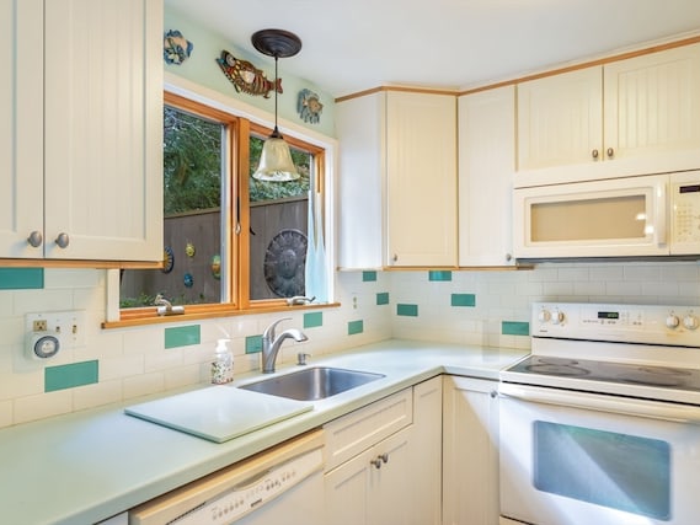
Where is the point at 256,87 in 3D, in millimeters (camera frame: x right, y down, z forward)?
(-409, -767, 2076)

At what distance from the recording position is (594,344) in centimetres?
220

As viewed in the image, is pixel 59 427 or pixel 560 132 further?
pixel 560 132

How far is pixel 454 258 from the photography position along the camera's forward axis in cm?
242

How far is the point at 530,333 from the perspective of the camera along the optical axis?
245 cm

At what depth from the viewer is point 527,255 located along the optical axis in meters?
2.15

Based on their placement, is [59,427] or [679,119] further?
[679,119]

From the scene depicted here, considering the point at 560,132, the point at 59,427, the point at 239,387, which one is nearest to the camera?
the point at 59,427

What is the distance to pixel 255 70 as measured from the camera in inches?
81.4

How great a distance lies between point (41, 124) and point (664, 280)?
244 cm

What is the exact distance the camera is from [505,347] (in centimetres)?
255

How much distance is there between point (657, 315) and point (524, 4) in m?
1.44

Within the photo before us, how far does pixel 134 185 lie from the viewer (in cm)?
129

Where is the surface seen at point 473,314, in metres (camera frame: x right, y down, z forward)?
(0.70, 0.30, 2.67)

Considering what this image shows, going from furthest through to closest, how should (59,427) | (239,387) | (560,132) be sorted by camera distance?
(560,132), (239,387), (59,427)

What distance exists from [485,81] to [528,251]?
0.89m

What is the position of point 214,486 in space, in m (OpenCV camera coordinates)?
(-0.31, 0.52, 1.09)

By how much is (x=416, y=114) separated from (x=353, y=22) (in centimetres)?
70

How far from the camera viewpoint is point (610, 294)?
7.43 ft

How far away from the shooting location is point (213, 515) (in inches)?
42.5

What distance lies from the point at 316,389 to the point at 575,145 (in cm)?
159

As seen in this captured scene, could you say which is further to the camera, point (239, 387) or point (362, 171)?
point (362, 171)

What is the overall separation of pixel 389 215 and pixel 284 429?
1337 mm
